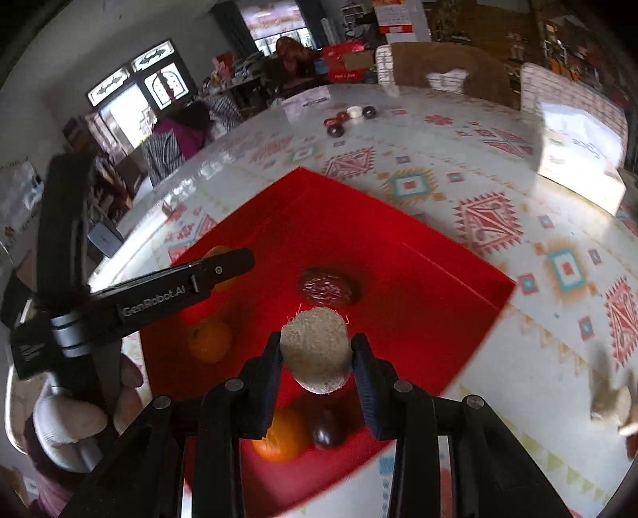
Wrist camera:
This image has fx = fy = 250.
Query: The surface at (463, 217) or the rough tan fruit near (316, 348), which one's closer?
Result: The rough tan fruit near (316, 348) is nearer.
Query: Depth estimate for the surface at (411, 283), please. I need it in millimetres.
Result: Around 166 mm.
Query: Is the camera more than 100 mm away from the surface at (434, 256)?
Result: yes
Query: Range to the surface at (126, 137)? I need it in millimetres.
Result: I'd estimate 2925 mm.
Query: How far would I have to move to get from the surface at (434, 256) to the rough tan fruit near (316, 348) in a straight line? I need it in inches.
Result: About 4.5 in.
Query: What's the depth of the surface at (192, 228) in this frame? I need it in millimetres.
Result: The depth is 312 mm.
